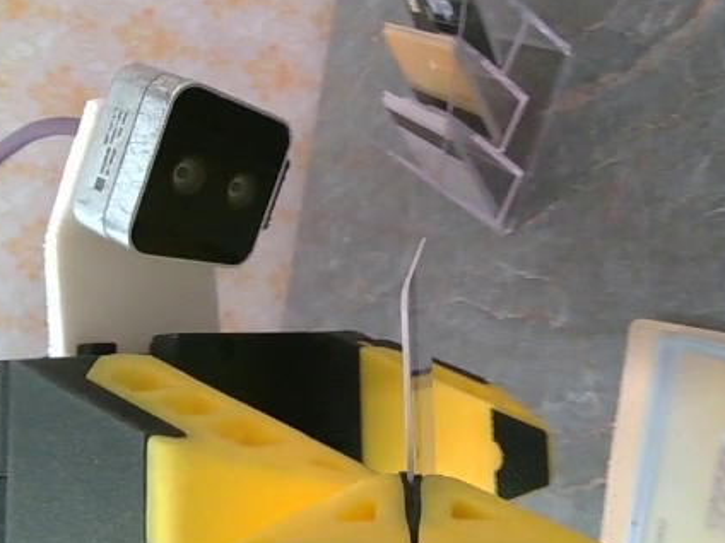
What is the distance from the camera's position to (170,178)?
159mm

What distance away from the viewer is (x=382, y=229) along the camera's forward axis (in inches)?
18.62

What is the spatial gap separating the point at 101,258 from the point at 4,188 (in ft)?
1.723

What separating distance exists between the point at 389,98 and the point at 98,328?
0.803 feet

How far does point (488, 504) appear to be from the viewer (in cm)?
8.0

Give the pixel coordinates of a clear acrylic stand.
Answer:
[472,86]

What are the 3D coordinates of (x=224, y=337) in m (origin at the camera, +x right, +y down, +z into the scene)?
(-0.035, 0.017, 0.178)

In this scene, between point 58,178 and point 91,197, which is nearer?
point 91,197

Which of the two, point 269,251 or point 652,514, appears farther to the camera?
point 269,251

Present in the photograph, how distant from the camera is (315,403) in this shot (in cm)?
19.9

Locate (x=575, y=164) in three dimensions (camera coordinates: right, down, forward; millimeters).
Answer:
(95, -48, 291)

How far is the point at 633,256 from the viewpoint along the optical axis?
0.253 meters

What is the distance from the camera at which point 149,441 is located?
9.6 centimetres

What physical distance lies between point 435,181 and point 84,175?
23.8cm

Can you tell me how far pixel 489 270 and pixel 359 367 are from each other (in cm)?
16.8

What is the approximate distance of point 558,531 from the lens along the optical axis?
0.072 metres

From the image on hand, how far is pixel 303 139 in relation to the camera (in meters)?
0.671

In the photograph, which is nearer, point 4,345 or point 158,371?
point 158,371
